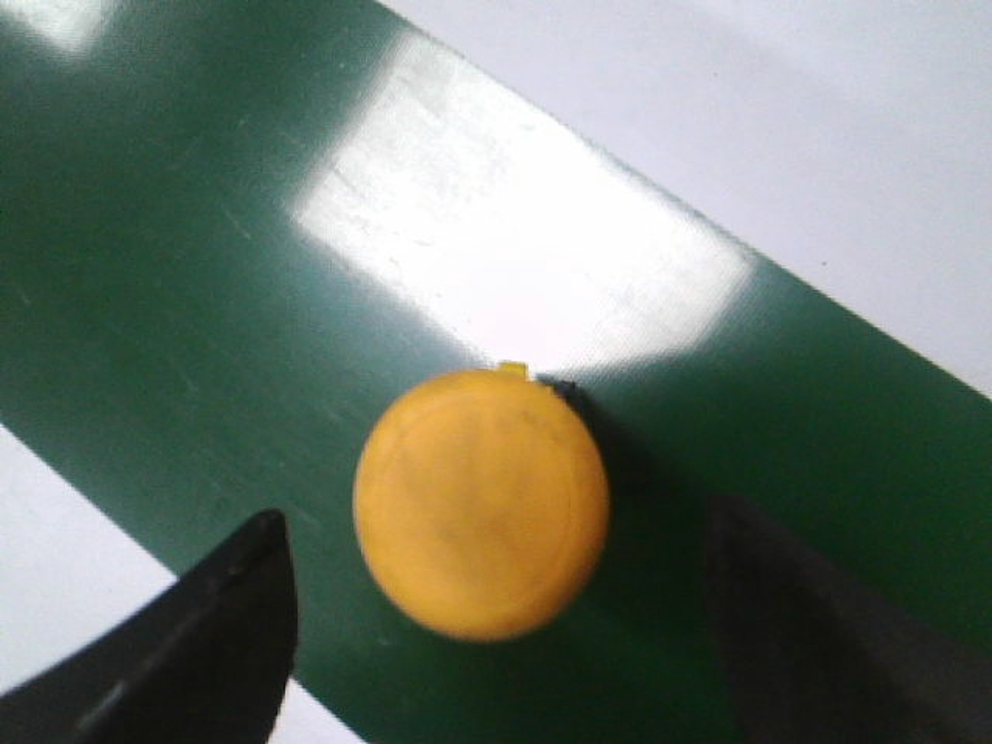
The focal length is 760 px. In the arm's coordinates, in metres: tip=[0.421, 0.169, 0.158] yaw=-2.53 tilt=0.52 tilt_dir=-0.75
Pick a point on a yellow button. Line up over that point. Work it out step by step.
Yellow button: pixel (484, 502)
Spot straight below the gripper: (510, 563)
Gap right in the picture ≈ -0.004 m
Gap up in the picture ≈ 0.009 m
Picture right, in the arm's axes = (cos(yaw), sin(yaw)) = (cos(-2.53), sin(-2.53)) = (-0.819, -0.574)
Picture up, in the arm's axes = (-sin(yaw), cos(yaw)) = (0.574, -0.819)
Move = gap right × picture right + gap up × picture up = -0.004 × (-0.819, -0.574) + 0.009 × (0.574, -0.819) = (0.008, -0.005) m
Goal = tip + move = (0.421, 0.169) + (0.008, -0.005) = (0.429, 0.164) m
Distance to move = √(0.008² + (-0.005)²) = 0.009 m
Lined up to begin with (within 0.02 m)? 0.009 < 0.02, so yes
